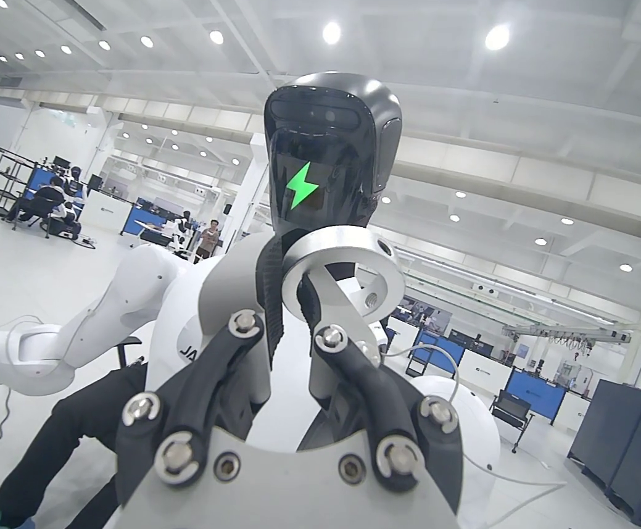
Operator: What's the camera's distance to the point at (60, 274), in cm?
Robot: approximately 320.9 cm
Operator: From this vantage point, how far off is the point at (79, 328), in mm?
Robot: approximately 471 mm
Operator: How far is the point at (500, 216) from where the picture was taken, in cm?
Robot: approximately 614.5 cm
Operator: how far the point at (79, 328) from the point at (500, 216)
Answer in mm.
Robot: approximately 7027 mm
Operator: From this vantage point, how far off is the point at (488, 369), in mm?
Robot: approximately 6765 mm
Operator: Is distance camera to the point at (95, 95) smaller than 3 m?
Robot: no
